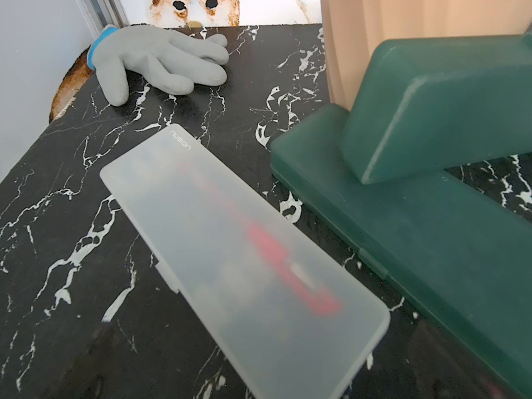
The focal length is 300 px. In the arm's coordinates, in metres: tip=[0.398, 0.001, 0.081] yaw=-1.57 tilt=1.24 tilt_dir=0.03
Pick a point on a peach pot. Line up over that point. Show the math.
Peach pot: at (381, 3)
Where the gripper would land: (276, 375)
Error right in the picture ≈ 0.062 m
Error up in the picture ≈ 0.137 m
Picture right, in the arm's axes = (cos(yaw), sin(yaw)) = (cos(-1.57), sin(-1.57)) = (0.001, -1.000)
Picture up, in the arm's axes = (-sin(yaw), cos(yaw)) = (1.000, 0.001)
Move = error right · picture right + error up · picture up = 0.062 · (0.001, -1.000) + 0.137 · (1.000, 0.001) = (0.137, -0.062) m
New position = tip + move = (0.398, 0.001) + (0.137, -0.062) = (0.535, -0.061) m
Distance to move = √(0.137² + (-0.062)²) = 0.150 m
Lined up to begin with (within 0.02 m)? 0.150 ≥ 0.02, so no
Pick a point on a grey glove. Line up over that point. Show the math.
Grey glove: at (176, 60)
Where the gripper would land: (276, 375)
Error right in the picture ≈ -0.098 m
Error up in the picture ≈ 0.259 m
Picture right, in the arm's axes = (cos(yaw), sin(yaw)) = (cos(-1.57), sin(-1.57)) = (0.001, -1.000)
Picture up, in the arm's axes = (-sin(yaw), cos(yaw)) = (1.000, 0.001)
Move = error right · picture right + error up · picture up = -0.098 · (0.001, -1.000) + 0.259 · (1.000, 0.001) = (0.259, 0.098) m
New position = tip + move = (0.398, 0.001) + (0.259, 0.098) = (0.657, 0.099) m
Distance to move = √(0.259² + 0.098²) = 0.277 m
Lined up to begin with (within 0.02 m)? 0.277 ≥ 0.02, so no
